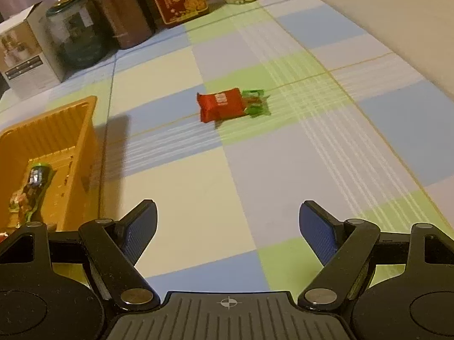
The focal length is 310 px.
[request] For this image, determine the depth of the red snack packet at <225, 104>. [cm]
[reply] around 40.1cm
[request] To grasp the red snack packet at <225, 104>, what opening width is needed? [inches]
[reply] around 1.3in
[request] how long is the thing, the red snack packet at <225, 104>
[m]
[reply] around 0.056m
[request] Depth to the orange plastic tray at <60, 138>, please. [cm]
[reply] around 45.9cm
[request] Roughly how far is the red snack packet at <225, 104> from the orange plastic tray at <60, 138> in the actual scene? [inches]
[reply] around 11.0in
